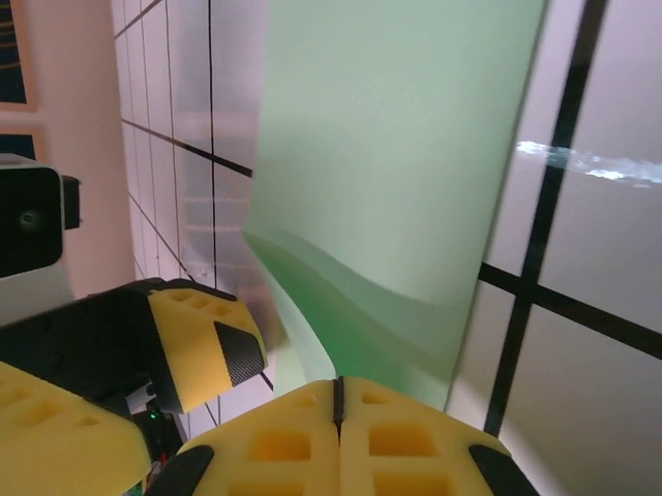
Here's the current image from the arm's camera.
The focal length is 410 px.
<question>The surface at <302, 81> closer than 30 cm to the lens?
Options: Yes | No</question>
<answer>Yes</answer>
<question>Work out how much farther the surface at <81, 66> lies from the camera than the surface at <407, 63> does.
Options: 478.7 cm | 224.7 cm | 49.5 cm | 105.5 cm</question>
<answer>49.5 cm</answer>
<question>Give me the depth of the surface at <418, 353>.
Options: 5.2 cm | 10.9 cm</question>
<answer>10.9 cm</answer>
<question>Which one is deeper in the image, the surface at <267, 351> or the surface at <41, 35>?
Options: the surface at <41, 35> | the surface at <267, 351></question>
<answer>the surface at <41, 35></answer>
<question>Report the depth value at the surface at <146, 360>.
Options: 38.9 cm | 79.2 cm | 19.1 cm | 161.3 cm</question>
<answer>19.1 cm</answer>
